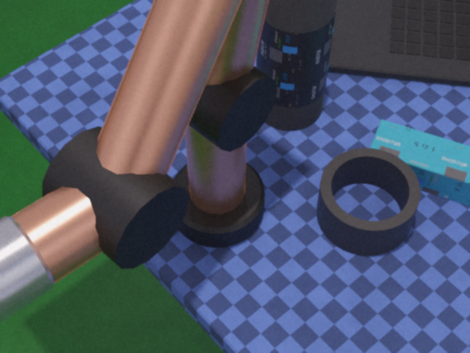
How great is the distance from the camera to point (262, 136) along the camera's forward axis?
2.970 ft

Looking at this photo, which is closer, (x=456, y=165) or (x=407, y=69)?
(x=456, y=165)

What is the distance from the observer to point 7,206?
1790 mm

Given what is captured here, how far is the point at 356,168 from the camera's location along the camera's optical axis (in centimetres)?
84.6

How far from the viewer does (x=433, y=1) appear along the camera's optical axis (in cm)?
100.7

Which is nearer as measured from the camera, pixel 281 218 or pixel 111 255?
pixel 111 255

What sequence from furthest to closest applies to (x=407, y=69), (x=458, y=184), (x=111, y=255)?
(x=407, y=69) → (x=458, y=184) → (x=111, y=255)

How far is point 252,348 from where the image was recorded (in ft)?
2.506

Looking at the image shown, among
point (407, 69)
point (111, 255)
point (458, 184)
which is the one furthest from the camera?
point (407, 69)

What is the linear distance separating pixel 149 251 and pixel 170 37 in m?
0.157

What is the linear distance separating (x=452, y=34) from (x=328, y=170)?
0.908 ft

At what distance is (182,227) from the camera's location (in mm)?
817

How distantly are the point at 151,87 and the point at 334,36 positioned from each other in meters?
0.461

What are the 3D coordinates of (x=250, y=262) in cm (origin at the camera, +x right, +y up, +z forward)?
(1.5, -8.4, 81.6)

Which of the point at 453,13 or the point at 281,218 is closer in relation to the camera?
the point at 281,218

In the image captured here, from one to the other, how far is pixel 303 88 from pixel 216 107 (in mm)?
216

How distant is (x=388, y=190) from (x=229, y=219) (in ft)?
0.576

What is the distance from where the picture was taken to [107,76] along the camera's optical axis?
37.58 inches

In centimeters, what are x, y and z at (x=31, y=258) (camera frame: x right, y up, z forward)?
(-13.4, -5.4, 54.8)

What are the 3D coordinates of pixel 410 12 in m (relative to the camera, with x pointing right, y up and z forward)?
(0.210, 0.196, 0.996)

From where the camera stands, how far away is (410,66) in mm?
948

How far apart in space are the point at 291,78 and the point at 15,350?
3.276ft

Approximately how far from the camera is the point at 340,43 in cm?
96.8
